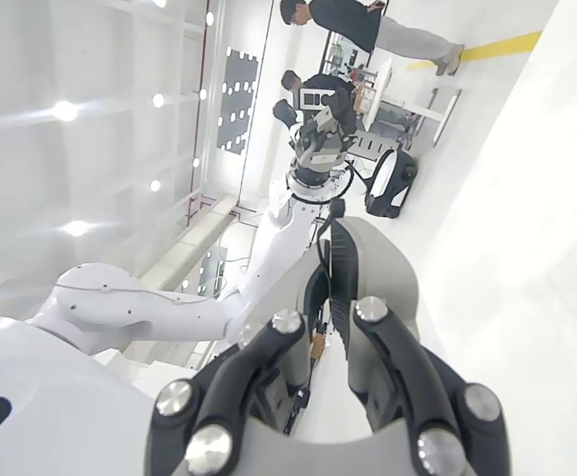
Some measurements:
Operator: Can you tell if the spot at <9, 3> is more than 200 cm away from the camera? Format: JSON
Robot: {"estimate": true}
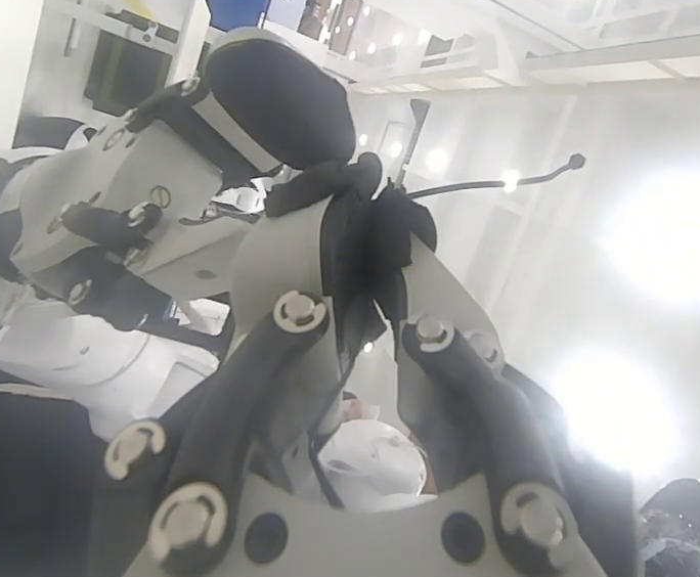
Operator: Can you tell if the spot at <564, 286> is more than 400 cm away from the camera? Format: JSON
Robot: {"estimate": true}
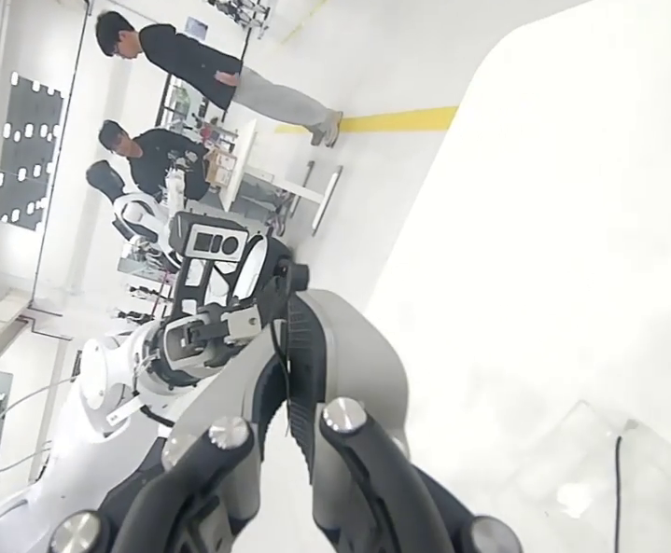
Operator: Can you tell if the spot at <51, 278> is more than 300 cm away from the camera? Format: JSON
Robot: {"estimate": true}
